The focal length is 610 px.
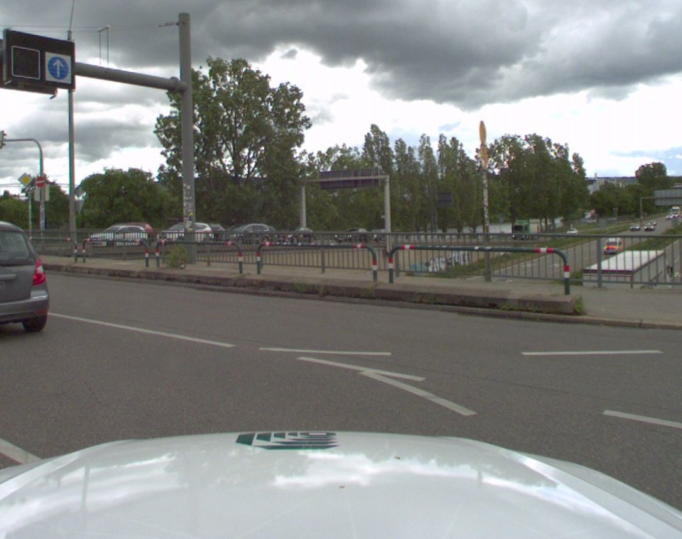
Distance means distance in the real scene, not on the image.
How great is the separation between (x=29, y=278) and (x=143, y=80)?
11.2 m

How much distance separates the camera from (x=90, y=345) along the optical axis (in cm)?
744

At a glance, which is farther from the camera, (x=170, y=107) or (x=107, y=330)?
(x=170, y=107)

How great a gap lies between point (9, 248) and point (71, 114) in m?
25.6

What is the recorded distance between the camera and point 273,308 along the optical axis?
1062cm

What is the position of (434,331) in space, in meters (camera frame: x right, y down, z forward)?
(1.16, 0.78, 8.39)

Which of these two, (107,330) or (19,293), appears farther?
(107,330)

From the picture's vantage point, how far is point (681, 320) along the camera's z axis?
887 cm

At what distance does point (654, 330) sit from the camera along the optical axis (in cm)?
840

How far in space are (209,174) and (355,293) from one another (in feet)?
165

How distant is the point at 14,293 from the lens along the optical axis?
23.8 ft

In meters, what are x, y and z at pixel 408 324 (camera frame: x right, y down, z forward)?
(0.87, 0.74, 8.89)

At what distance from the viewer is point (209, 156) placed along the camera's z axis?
2334 inches

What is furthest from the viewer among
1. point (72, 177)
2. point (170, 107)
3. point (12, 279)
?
point (170, 107)

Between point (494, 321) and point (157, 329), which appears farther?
point (494, 321)

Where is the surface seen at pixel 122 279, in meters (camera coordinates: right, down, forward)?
(-5.72, 0.27, 15.37)

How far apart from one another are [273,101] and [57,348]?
6478 cm

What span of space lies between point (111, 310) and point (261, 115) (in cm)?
5522

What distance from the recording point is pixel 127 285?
14.4m

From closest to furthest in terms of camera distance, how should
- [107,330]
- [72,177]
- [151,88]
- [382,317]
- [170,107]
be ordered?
[107,330] → [382,317] → [151,88] → [72,177] → [170,107]

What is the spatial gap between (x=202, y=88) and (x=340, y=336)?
60492mm

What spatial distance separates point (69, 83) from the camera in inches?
573

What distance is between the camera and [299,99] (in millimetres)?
67983
